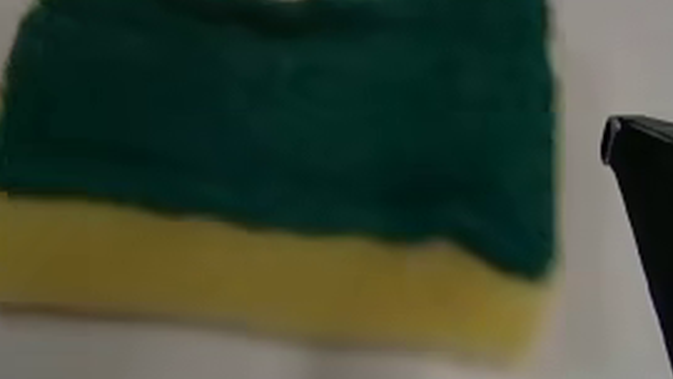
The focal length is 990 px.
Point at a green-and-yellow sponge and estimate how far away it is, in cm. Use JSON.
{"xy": [322, 165], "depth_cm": 13.9}
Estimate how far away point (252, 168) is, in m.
0.139
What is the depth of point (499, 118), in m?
0.144
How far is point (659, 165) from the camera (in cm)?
9.5
